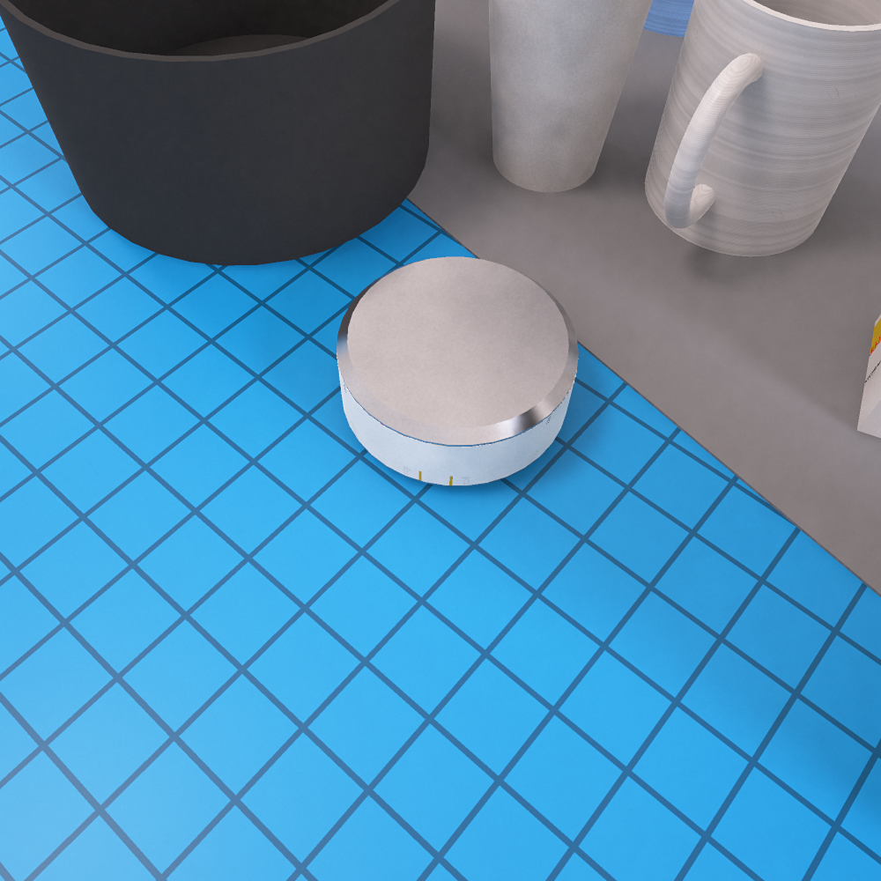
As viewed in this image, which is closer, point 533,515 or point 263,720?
point 263,720

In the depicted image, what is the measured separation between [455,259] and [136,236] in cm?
14.1

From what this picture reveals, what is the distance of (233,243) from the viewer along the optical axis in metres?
0.35

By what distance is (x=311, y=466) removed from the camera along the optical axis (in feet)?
1.01

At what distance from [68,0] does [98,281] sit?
0.13 meters

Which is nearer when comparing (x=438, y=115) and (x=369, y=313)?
(x=369, y=313)

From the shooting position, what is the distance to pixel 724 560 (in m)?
0.29

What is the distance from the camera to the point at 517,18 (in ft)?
1.05

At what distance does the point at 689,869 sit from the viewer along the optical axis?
23.8 cm

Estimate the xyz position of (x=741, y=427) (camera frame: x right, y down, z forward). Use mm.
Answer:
(113, -5, 319)

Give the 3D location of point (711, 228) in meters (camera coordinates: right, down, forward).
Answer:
(0.115, -0.090, 0.361)

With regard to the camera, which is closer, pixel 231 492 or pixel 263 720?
pixel 263 720

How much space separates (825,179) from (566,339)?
0.447 ft

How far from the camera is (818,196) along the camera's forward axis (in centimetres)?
34.7

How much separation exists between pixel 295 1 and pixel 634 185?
19.5 centimetres

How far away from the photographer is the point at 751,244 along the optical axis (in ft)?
1.19

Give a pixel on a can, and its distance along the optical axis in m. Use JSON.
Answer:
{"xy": [456, 370], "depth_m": 0.288}

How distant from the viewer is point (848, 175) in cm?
39.9
